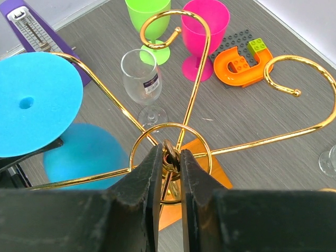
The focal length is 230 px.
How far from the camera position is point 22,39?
16.23 inches

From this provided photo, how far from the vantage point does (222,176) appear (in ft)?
1.465

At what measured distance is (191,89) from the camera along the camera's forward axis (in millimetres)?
530

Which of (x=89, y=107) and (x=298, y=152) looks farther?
(x=89, y=107)

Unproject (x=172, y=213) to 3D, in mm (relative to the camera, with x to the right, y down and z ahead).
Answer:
(8, 164, 427)

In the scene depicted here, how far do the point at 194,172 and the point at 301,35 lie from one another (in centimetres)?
63.6

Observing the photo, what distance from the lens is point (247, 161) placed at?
472 mm

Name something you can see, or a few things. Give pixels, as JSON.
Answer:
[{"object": "clear glass", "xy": [142, 80]}]

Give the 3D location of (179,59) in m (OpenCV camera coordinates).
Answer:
(0.027, -0.163, 0.558)

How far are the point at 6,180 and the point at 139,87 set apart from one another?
1.186 ft

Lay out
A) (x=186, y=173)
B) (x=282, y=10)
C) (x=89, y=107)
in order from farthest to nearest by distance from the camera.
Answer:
(x=282, y=10)
(x=89, y=107)
(x=186, y=173)

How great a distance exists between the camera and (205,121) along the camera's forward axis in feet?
1.653

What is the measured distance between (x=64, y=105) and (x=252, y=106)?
45.1 centimetres

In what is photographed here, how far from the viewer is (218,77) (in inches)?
20.10

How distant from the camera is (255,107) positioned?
511 mm

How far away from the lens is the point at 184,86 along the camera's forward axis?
0.534 meters

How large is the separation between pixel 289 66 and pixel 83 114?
1.647 feet

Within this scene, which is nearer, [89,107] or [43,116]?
[43,116]
